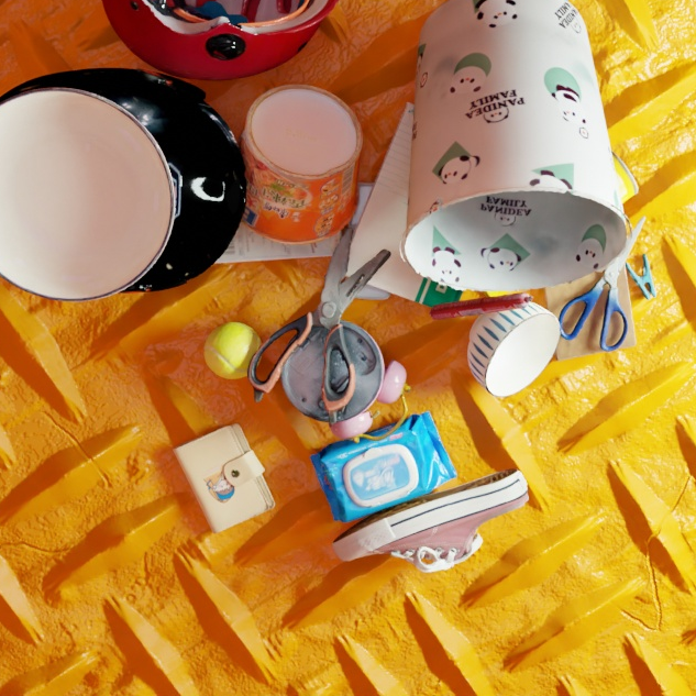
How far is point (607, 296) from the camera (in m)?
1.18
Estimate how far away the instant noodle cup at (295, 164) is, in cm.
108.0
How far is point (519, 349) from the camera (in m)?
1.14
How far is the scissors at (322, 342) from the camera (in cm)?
112.9
